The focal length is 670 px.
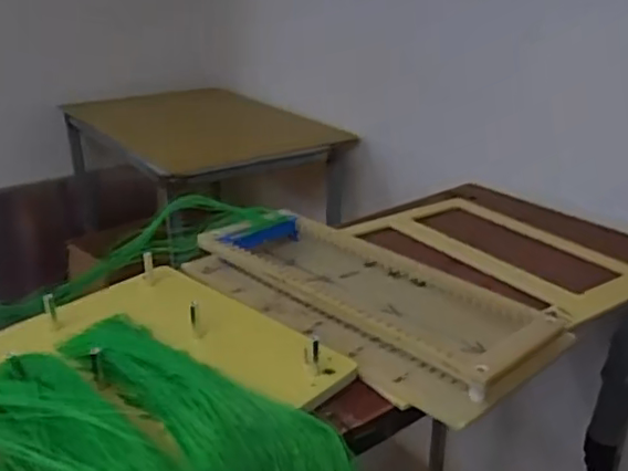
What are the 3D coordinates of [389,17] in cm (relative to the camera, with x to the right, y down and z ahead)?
(11.6, -33.5, 102.8)

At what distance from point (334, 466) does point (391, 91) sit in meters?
0.76

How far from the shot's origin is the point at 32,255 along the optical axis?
4.456ft

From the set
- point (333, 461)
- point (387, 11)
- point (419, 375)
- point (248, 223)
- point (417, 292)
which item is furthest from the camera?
point (387, 11)

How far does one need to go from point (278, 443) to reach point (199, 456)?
0.05 meters

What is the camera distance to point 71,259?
1.29 metres

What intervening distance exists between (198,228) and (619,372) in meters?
0.46

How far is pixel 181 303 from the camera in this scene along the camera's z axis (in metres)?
0.59

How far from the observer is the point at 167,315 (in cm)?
57.6

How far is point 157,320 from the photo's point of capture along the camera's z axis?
569 mm

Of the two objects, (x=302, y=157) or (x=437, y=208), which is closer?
(x=437, y=208)

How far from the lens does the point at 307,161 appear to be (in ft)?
3.60

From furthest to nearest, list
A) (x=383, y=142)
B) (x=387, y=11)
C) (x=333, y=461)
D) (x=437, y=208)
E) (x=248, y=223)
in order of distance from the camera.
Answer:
(x=383, y=142) → (x=387, y=11) → (x=437, y=208) → (x=248, y=223) → (x=333, y=461)

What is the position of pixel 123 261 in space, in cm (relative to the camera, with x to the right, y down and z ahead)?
(-19.8, 2.7, 70.5)

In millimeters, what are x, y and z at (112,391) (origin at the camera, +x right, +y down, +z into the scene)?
(-146, 113, 489)

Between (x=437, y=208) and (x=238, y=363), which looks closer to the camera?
(x=238, y=363)

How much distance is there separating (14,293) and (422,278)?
3.378 feet

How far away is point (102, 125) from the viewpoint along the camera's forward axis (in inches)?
44.47

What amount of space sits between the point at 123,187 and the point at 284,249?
30.32 inches

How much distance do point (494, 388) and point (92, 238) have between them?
1052 millimetres

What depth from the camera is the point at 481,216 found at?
2.666 feet

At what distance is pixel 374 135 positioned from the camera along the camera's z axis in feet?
3.82

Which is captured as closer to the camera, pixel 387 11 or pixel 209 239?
pixel 209 239
